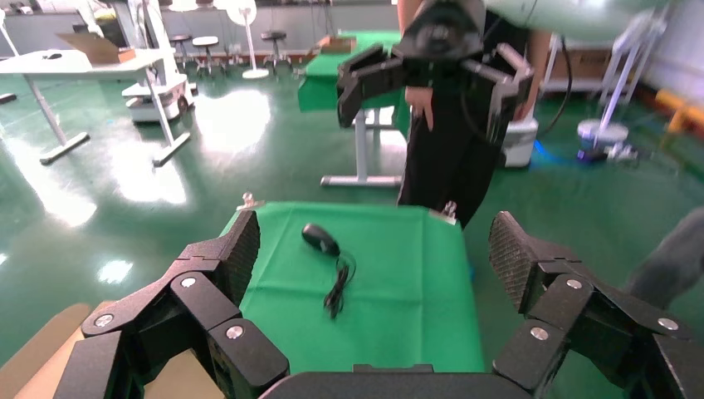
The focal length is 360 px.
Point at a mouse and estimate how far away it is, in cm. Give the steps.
Pixel: (314, 233)
Edge pixels: (305, 226), (337, 255)
Size in pixels = √((337 − 305)² + (255 − 226)²) = 43 px
Physical size ≈ 9.9 cm
Depth = focal length × physical size / size in pixels = 360 × 9.9 / 43 = 82.9 cm
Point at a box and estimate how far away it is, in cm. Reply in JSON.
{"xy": [99, 49], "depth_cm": 228.4}
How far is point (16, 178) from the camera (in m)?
2.593
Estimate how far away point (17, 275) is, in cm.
181.6
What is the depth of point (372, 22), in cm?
444.6
